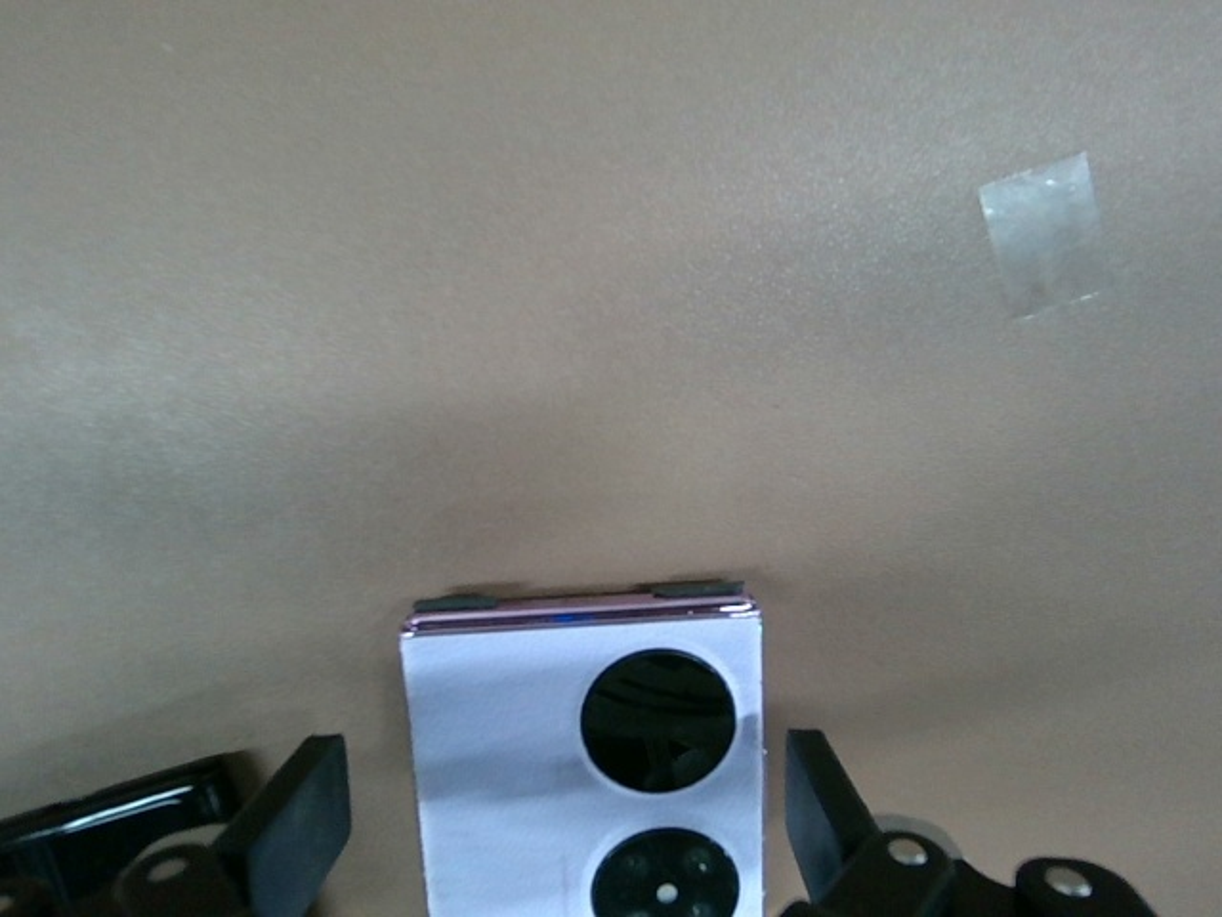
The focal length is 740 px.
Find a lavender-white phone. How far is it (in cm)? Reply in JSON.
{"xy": [583, 765], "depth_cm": 15.4}
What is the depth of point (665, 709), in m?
0.152
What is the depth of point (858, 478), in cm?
16.2
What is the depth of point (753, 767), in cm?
15.6
